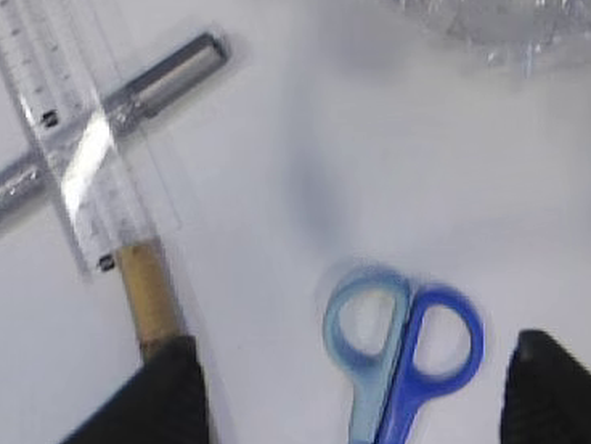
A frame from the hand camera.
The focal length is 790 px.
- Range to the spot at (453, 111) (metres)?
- 0.253 m
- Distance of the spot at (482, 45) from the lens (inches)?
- 9.8 in
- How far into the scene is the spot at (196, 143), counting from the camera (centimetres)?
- 27.4 cm
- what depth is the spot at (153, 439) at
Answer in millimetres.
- 93 mm
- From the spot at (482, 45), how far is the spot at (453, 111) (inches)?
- 0.9 in
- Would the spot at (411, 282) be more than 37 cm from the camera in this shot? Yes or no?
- no
